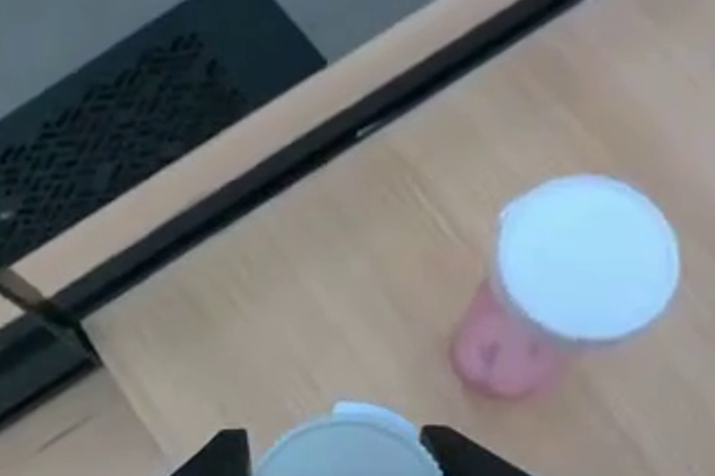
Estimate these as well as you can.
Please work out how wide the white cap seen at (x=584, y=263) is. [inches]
about 1.0 in

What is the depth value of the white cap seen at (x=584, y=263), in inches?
about 4.1 in

